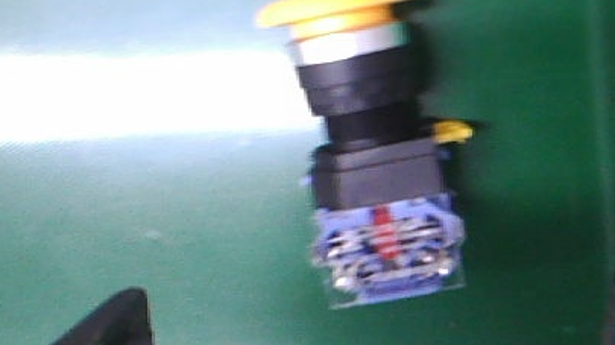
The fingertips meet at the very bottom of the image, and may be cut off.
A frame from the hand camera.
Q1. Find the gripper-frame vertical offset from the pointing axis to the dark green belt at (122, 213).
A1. down: 0.9 inches

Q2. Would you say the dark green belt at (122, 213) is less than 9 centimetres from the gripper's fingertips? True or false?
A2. false

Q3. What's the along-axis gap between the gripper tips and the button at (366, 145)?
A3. 2.6 inches

